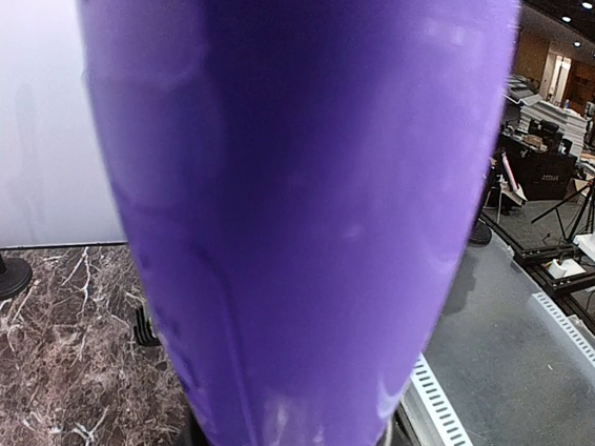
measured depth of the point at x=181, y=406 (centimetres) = 38
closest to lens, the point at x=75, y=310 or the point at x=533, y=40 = point at x=75, y=310
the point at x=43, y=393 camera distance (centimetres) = 35
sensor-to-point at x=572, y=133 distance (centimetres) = 334
